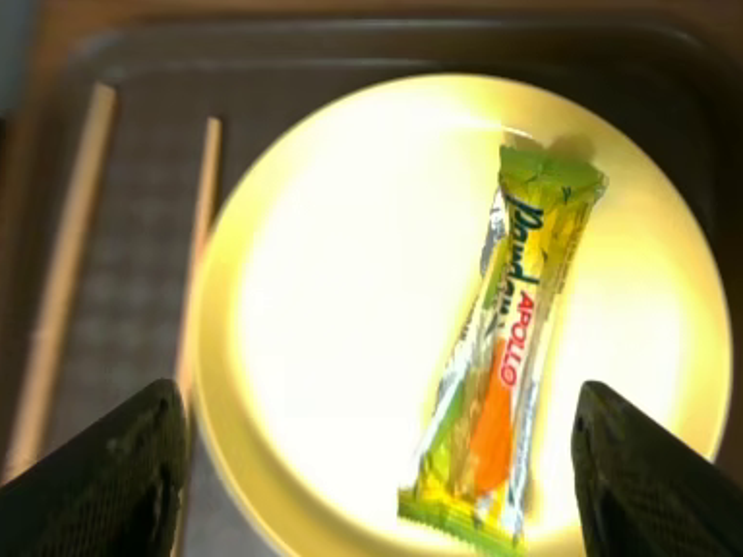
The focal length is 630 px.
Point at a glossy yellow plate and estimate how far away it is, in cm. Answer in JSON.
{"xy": [335, 277], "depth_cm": 24.4}
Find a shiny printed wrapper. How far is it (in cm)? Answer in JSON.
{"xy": [465, 482], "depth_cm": 21.2}
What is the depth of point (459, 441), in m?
0.213
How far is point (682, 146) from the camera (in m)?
0.225
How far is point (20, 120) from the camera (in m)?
0.294
